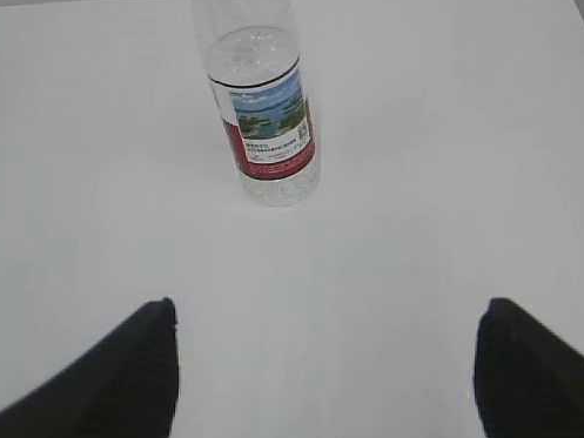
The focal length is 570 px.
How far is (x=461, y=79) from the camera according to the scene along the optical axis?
52.1 cm

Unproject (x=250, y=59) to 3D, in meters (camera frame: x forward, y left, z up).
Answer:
(0.348, 0.025, 0.097)

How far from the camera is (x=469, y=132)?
0.481 meters

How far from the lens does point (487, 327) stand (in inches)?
4.32

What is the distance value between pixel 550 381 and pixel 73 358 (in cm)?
37.0

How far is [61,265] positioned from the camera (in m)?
0.447

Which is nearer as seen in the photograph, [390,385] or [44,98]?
[390,385]

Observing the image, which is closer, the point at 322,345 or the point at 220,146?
the point at 322,345

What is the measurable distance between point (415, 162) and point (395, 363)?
0.174 metres

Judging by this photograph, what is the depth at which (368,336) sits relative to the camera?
38.2 cm

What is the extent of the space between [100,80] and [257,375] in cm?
35.1

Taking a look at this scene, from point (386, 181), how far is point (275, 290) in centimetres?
12.8

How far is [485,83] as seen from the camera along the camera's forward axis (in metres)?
0.514

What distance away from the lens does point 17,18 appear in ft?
2.157

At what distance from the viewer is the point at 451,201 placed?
440mm

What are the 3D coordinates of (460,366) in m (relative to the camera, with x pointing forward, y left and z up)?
(0.362, -0.106, -0.093)

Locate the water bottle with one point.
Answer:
(257, 76)

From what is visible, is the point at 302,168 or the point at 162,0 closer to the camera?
the point at 302,168
